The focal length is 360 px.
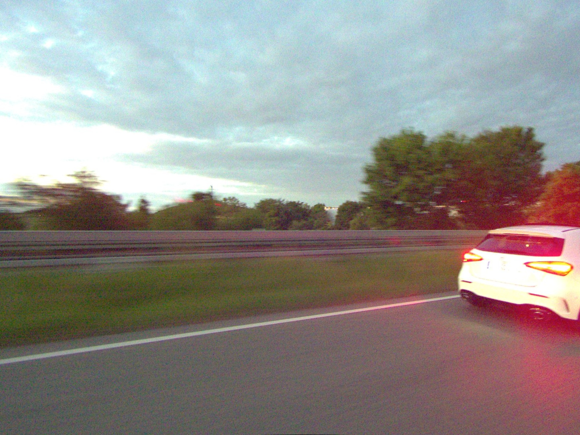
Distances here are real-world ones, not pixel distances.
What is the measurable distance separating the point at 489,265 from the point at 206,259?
522cm

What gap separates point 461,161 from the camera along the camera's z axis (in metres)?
26.4

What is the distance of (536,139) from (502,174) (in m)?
5.32

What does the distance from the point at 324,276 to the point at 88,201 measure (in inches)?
655

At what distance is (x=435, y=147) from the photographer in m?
28.5

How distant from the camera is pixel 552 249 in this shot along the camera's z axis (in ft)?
14.5

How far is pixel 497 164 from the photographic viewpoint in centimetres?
3119

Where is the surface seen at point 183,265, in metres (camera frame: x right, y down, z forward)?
(-2.04, 0.89, 7.00)

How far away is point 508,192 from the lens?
104ft

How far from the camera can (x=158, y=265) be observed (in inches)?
287

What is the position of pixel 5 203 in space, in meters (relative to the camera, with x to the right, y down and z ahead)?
(-12.84, -0.60, 16.85)

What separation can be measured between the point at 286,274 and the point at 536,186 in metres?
35.9

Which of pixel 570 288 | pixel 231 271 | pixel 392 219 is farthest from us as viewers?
pixel 392 219

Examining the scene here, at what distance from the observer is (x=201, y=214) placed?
2962 centimetres

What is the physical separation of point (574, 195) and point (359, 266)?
48.6 m

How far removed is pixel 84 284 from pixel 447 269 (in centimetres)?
544

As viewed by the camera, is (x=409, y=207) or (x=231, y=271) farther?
(x=409, y=207)

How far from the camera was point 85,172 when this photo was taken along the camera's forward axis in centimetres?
1828

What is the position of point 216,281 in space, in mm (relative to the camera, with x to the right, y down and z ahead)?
(-1309, 1108, 6440)

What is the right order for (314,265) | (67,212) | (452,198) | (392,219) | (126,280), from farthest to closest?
(452,198), (392,219), (67,212), (314,265), (126,280)

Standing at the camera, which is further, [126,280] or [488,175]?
[488,175]

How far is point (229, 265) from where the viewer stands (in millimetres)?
7658

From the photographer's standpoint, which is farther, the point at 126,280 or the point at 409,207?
the point at 409,207
